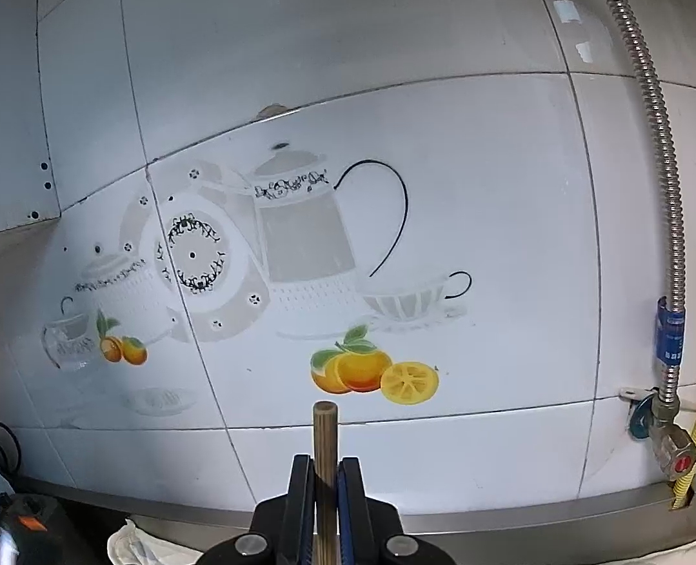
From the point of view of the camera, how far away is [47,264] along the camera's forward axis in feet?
1.116

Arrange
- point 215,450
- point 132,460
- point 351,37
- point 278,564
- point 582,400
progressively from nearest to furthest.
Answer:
point 278,564 → point 351,37 → point 582,400 → point 215,450 → point 132,460

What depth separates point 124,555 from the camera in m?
0.353

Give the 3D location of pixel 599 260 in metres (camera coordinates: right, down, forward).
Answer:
(0.183, -0.025, 0.248)

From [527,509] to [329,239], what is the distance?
0.298m

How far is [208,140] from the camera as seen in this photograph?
0.926 feet

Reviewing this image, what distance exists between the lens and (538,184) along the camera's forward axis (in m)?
0.247

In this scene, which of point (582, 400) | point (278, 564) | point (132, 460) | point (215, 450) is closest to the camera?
point (278, 564)

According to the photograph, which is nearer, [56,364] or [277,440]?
[277,440]

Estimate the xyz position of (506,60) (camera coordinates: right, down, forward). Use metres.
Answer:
(0.110, -0.161, 0.231)

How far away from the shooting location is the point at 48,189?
308 millimetres

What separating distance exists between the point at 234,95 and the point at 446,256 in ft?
0.644

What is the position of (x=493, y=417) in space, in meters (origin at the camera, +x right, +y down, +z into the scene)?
(0.119, 0.104, 0.291)

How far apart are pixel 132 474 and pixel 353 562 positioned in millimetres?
456

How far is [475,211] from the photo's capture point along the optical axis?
0.854 ft

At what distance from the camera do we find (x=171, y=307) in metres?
0.322

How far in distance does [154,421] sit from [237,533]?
0.493 feet

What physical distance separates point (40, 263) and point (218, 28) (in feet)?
0.999

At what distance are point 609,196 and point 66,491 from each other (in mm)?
743

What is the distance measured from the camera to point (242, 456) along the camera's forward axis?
349mm

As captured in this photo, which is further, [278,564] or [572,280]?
[572,280]

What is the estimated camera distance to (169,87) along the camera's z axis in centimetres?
27.6

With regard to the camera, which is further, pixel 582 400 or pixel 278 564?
pixel 582 400
